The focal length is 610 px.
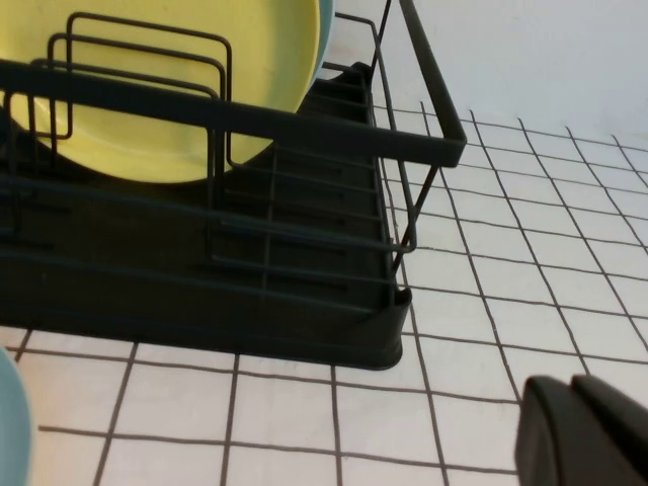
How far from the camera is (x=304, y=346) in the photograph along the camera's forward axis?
310mm

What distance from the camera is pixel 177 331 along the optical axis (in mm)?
309

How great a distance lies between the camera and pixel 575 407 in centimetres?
9.8

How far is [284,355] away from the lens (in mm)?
313

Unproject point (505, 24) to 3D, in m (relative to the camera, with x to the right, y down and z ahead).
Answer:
(0.167, -0.199, 0.543)

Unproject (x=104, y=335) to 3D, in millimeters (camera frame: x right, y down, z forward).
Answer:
(-105, 43, 307)

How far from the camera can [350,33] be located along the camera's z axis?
53.9cm

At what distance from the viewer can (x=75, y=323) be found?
0.308 meters

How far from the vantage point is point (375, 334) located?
31.3 centimetres

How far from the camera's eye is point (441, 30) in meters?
0.542

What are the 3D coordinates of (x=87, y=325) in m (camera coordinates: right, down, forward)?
(-0.114, 0.038, 0.307)

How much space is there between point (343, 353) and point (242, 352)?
0.169 ft

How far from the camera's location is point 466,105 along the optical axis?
1.952 ft
